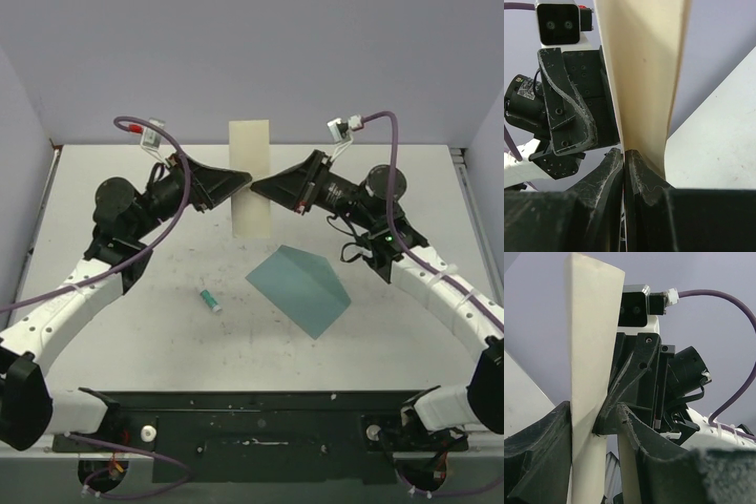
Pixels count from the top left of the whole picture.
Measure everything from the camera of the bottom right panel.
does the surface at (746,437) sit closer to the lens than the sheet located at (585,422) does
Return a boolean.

false

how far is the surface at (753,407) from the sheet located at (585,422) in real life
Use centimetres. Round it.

84 centimetres

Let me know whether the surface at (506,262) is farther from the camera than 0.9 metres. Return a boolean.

false

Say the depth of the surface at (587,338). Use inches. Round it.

5 inches

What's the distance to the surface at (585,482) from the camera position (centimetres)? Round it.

15 centimetres

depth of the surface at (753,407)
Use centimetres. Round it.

84 centimetres

